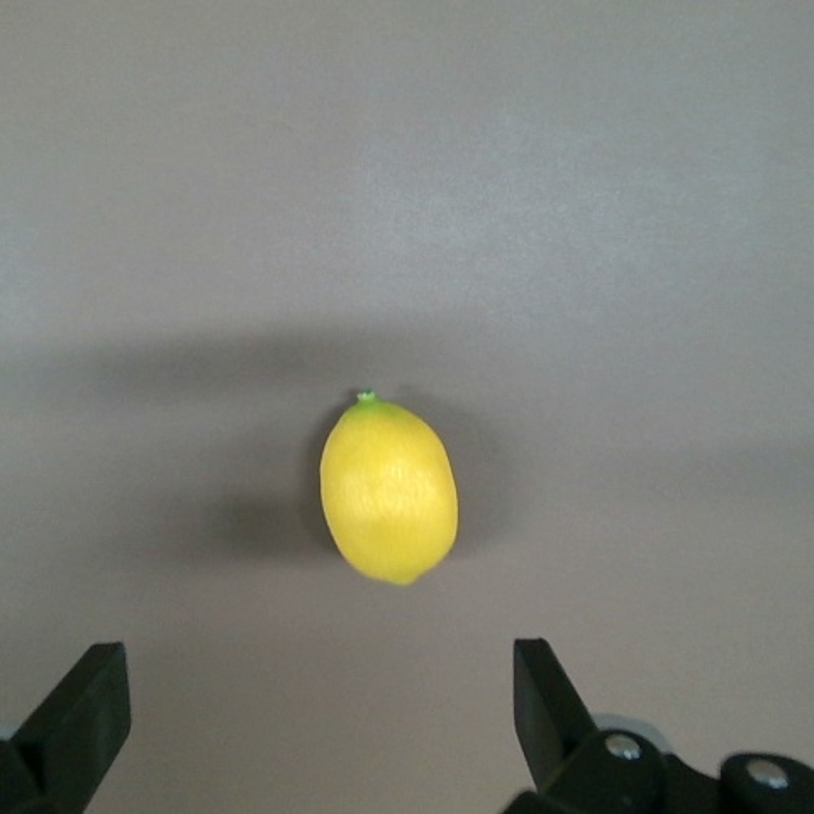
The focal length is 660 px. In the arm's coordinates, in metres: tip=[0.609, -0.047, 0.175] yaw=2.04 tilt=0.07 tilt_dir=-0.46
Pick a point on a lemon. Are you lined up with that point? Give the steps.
Lemon: pixel (389, 499)
Where the gripper would land: (352, 511)
Gap right in the image ≈ 0.015 m
Gap up in the image ≈ 0.005 m
Image right, in the arm's axes = (cos(yaw), sin(yaw)) = (cos(2.04), sin(2.04)) = (-0.452, 0.892)
Image up, in the arm's axes = (-sin(yaw), cos(yaw)) = (-0.892, -0.452)
Move = gap right · image right + gap up · image up = 0.015 · (-0.452, 0.892) + 0.005 · (-0.892, -0.452) = (-0.011, 0.011) m
Goal = tip + move = (0.609, -0.047) + (-0.011, 0.011) = (0.598, -0.036) m
Length of the move = √((-0.011)² + 0.011²) = 0.016 m
Lined up (within 0.02 m)? 0.016 < 0.02, so yes
